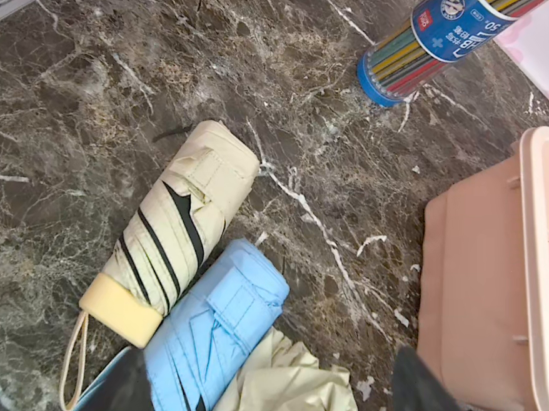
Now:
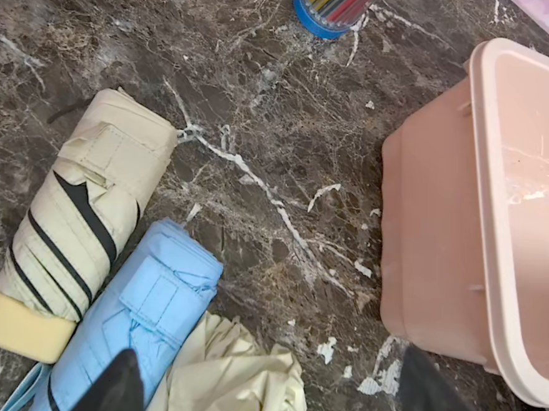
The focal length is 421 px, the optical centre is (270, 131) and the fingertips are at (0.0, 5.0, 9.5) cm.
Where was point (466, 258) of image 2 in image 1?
[509, 312]
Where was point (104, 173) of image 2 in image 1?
[204, 190]
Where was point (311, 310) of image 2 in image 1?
[354, 347]
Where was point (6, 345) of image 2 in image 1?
[110, 323]
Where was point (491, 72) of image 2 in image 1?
[538, 154]
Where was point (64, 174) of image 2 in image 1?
[173, 185]
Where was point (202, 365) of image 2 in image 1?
[272, 370]
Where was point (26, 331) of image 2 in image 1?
[127, 315]
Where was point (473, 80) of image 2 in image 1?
[523, 158]
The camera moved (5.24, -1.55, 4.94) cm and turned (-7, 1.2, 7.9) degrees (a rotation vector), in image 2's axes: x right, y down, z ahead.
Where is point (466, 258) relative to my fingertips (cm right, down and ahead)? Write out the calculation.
Same point in image 1: (509, 312)
Lens distortion: small
With the camera's turn undone = (509, 312) rotated by (7, -1.2, -7.9) degrees = (507, 221)
Parallax in x = 507 − 466 = 41 px
Pixels from centre = 507 − 270 = 237 px
Depth = (focal length × move right − pixels from centre × move ahead) ÷ parallax = (421 × 5.24 − 237 × 4.94) ÷ 41 = (2206.04 − 1170.78) ÷ 41 = 1035.26 ÷ 41 = 25.3 cm
Right of the camera ≈ 11.9 cm
Down from the camera ≈ 7.2 cm
From the fingertips = (right, down, depth) − fingertips = (11.9, 7.2, 25.3) − (0.0, 5.0, 9.5) = (11.9, 2.2, 15.8) cm
Between the fingers? no
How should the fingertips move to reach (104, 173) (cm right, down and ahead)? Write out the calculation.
Same point in image 1: (204, 190)
Lens distortion: small
With the camera's turn undone = (204, 190) rotated by (7, -1.2, -7.9) degrees = (201, 147)
Parallax in x = 201 − 104 = 97 px
Pixels from centre = 201 − 270 = -69 px
Depth = (focal length × move right − pixels from centre × move ahead) ÷ parallax = (421 × 5.24 − (-69) × 4.94) ÷ 97 = (2206.04 − (-340.86)) ÷ 97 = 2546.9 ÷ 97 = 26.3 cm
Right of the camera ≈ -10.3 cm
Down from the camera ≈ 2.4 cm
From the fingertips = (right, down, depth) − fingertips = (-10.3, 2.4, 26.3) − (0.0, 5.0, 9.5) = (-10.3, -2.6, 16.8) cm
Between the fingers? no
